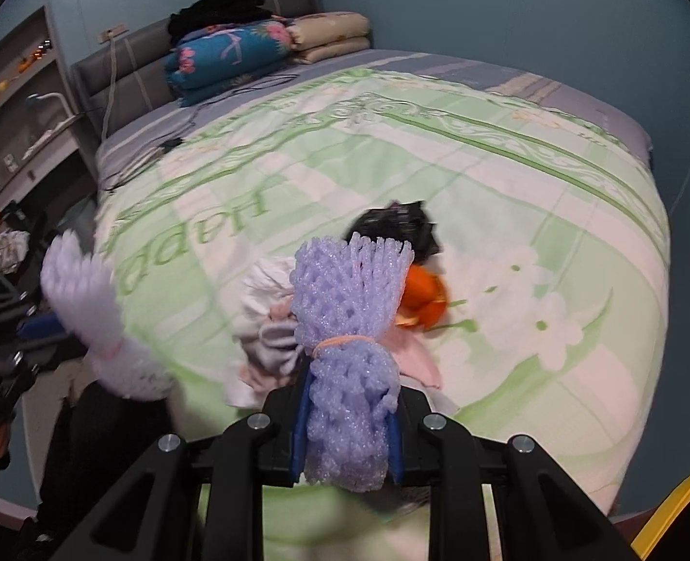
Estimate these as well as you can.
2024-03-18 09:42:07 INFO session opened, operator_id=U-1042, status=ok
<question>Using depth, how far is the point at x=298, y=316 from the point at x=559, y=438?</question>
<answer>about 7.0 inches</answer>
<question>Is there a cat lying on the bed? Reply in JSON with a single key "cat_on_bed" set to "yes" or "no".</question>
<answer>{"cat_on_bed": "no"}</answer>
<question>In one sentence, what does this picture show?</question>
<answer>It shows a black gripper holding a pale purple foam net over a bed with a green floral sheet and a small pile of colourful items on it.</answer>
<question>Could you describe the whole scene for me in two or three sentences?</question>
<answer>A black gripper holds a pale purple foam net sleeve, tied with a pinkish band, above a bed with a green and white floral sheet. A small pile of soft-looking items in black, orange, pink and grey lies on the bed beneath it. Folded bedding sits at the far end, and there are shelves on the left and a blue-grey wall behind.</answer>
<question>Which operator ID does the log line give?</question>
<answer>The operator ID is U-1042.</answer>
